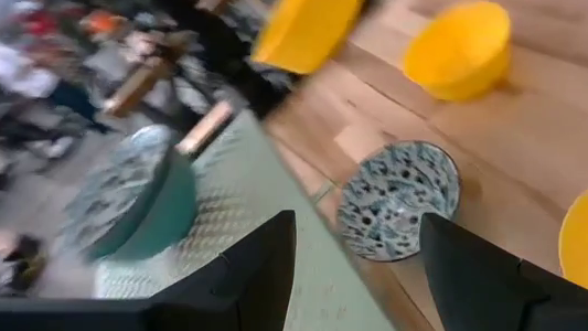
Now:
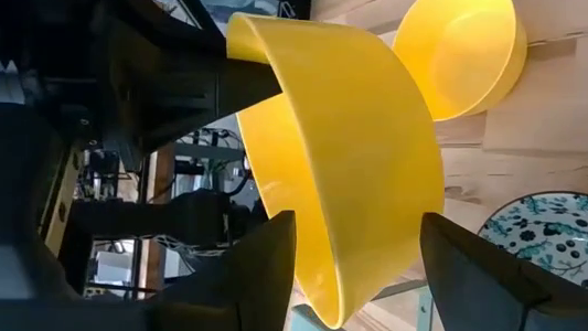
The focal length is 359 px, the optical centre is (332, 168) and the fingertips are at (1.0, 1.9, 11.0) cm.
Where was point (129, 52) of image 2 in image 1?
out of view
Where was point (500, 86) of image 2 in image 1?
[466, 84]
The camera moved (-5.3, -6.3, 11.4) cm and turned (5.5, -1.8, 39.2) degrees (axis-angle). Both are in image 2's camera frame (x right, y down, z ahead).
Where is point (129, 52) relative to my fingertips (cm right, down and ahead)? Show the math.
Match in image 1: out of view, so can't triangulate
Depth: about 14.2 cm
Right of the camera: about -8.2 cm
Down from the camera: about -4.7 cm
Offset = (right, down, depth) - fingertips = (-8.2, -4.7, 14.2) - (1.0, 1.9, 11.0) = (-9.2, -6.6, 3.2) cm
Between the fingers? no
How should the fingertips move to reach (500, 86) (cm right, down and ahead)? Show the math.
Match in image 1: (466, 84)
Lens distortion: small
With the camera's turn undone = (466, 84) rotated by (-5.5, 1.8, -39.2) degrees = (403, 49)
Shift in x = 403 - 500 = -97 px
Pixels from centre = 403 - 332 = 71 px
Depth = (focal length * move right - pixels from centre * move ahead) / shift = (359 * (-5.3) - 71 * 11.4) / (-97) = (-1902.7 - 809.4) / (-97) = -2712.1 / (-97) = 28.0 cm
Right of the camera = (x - centre x) * depth / focal length = (500 - 332) * 28.0 / 359 = 13.1 cm
Down from the camera = (y - centre y) * depth / focal length = (86 - 168) * 28.0 / 359 = -6.4 cm
Offset = (right, down, depth) - fingertips = (13.1, -6.4, 28.0) - (1.0, 1.9, 11.0) = (12.1, -8.3, 17.0) cm
Between the fingers? no
